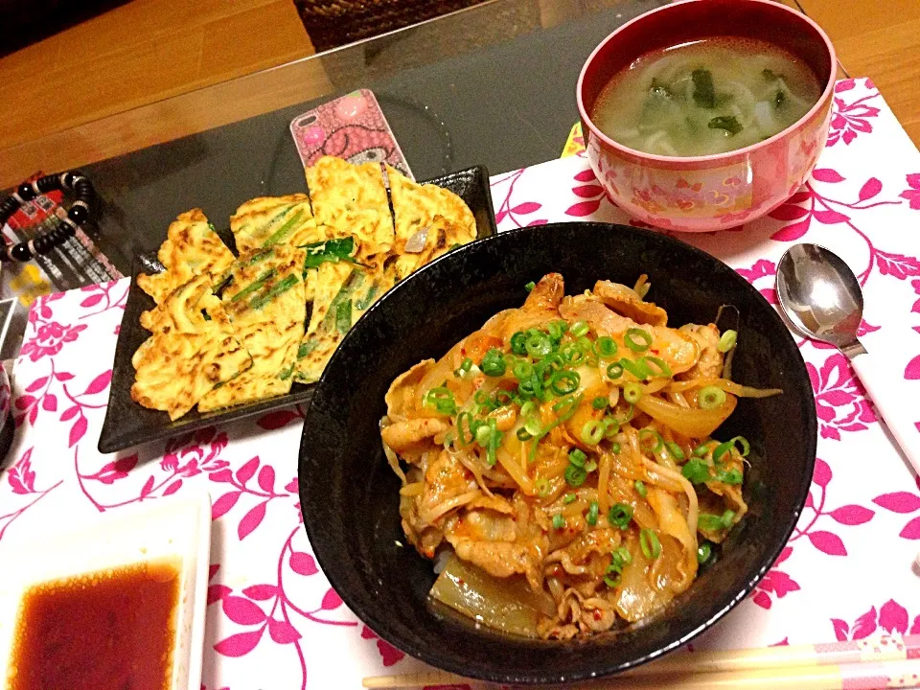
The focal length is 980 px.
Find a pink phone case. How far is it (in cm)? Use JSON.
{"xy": [348, 132], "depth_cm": 54.3}
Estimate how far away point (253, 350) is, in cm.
42.5
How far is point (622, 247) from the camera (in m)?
0.342
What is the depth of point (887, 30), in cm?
51.5
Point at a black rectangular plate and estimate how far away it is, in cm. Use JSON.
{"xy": [130, 338], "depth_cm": 43.7}
